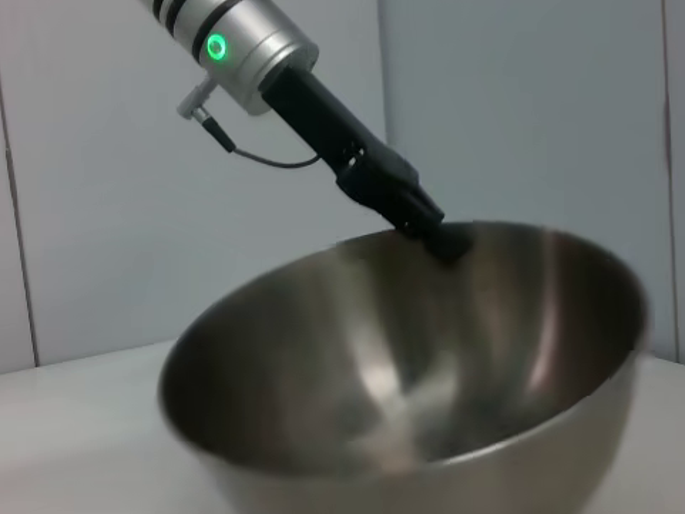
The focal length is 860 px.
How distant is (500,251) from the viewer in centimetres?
48.5

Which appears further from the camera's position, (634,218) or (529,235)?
(634,218)

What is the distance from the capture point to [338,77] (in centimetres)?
97.3

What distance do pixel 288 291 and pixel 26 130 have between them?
17.34 inches

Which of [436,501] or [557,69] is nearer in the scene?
[436,501]

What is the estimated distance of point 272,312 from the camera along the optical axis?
49.9 cm

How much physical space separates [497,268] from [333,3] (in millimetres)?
562

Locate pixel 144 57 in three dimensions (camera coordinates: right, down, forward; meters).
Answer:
(-0.199, -0.201, 0.868)

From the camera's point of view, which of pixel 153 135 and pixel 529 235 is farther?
pixel 153 135

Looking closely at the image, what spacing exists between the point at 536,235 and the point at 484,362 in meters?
0.08

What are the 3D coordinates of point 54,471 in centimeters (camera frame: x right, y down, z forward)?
(-18.7, 14.0, 57.0)

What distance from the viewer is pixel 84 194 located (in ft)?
2.82

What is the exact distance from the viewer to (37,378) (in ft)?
2.66

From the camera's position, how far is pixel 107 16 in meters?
0.84

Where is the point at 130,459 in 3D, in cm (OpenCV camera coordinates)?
(-14.2, 13.5, 58.4)

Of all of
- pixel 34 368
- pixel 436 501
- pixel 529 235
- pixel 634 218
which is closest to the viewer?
pixel 436 501

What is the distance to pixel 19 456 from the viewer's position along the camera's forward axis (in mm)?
606

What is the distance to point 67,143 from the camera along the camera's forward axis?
84.5 centimetres

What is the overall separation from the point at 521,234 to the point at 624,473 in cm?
15.1

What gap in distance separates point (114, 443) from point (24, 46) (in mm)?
409

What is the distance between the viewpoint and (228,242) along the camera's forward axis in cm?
93.8

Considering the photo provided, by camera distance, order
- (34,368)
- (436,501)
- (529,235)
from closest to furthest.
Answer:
(436,501) → (529,235) → (34,368)

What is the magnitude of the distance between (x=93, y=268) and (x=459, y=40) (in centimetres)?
43.6
